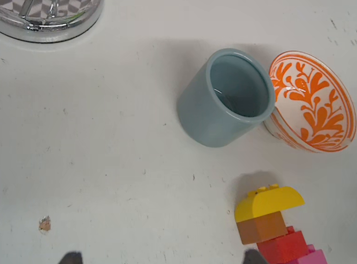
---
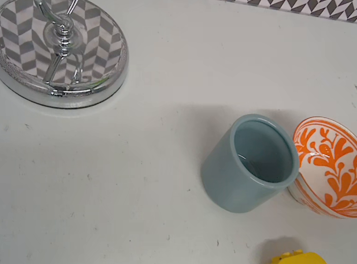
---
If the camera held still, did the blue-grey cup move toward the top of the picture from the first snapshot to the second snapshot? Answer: no
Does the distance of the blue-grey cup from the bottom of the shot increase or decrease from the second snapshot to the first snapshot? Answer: increase
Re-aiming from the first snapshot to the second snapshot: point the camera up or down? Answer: up
